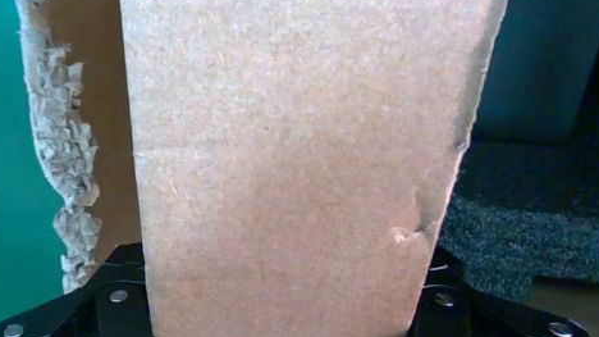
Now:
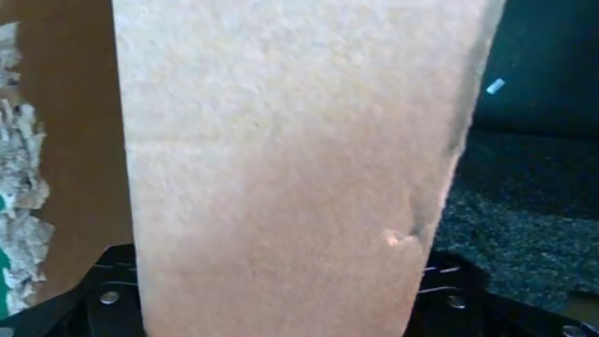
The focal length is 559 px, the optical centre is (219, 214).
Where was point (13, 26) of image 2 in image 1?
[80, 65]
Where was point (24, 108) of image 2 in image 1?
[83, 126]
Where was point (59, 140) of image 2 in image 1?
[107, 152]
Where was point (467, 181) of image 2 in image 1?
hidden
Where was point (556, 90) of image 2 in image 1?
[519, 103]
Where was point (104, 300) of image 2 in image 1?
on the gripper
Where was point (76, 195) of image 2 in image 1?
[118, 197]
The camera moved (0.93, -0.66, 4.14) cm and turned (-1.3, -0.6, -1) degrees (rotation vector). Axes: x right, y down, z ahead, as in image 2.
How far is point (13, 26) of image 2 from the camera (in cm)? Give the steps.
Same point in image 1: (80, 65)
Lens distortion: small
With the camera's turn undone = (80, 65) rotated by (1.3, 0.6, 1) degrees = (88, 49)
Disparity in x = 88 − 13 = 75 px
Pixels from centre = 88 − 219 = -131 px
Depth = (focal length × move right − pixels from centre × move ahead) ÷ disparity = (559 × 0.93 − (-131) × 4.14) ÷ 75 = (519.87 − (-542.34)) ÷ 75 = 1062.21 ÷ 75 = 14.2 cm
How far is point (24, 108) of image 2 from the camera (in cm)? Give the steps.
Same point in image 1: (83, 126)
Lens distortion: small
With the camera's turn undone = (83, 126) rotated by (1.3, 0.6, 1) degrees = (90, 111)
Disparity in x = 90 − 24 = 66 px
Pixels from centre = 90 − 219 = -129 px
Depth = (focal length × move right − pixels from centre × move ahead) ÷ disparity = (559 × 0.93 − (-129) × 4.14) ÷ 66 = (519.87 − (-534.06)) ÷ 66 = 1053.93 ÷ 66 = 16.0 cm
